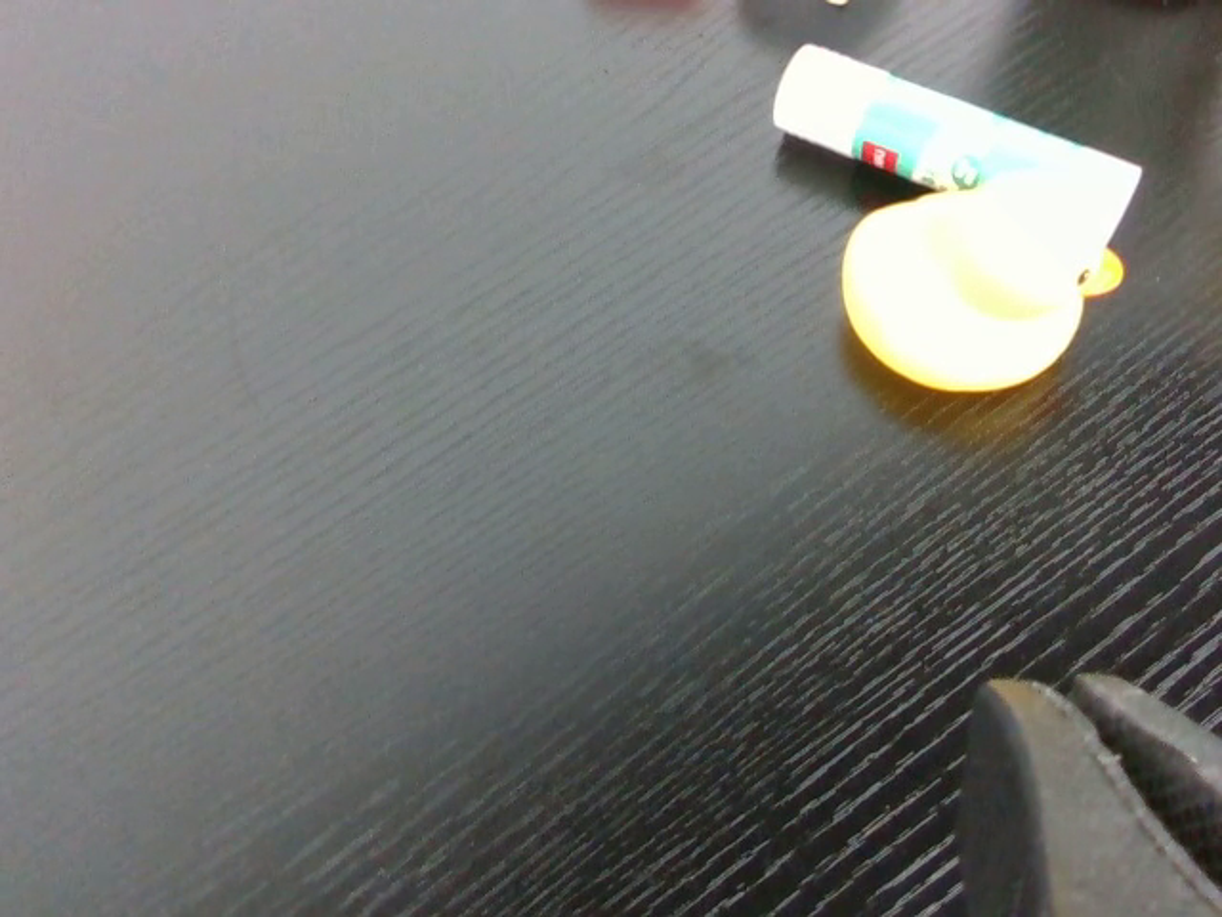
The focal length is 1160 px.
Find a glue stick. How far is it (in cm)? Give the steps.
Location: (837, 104)
Edges: (788, 68), (1120, 223)
Size in the image = √((1120 - 788)² + (223 - 68)²) = 366 px
Actual size ≈ 8.0 cm
Distance from the camera = focal length × actual size / size in the image = 1160 × 8.0 / 366 = 25.4 cm
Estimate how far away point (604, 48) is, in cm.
30.5
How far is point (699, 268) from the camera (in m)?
0.268
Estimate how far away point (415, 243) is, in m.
0.283
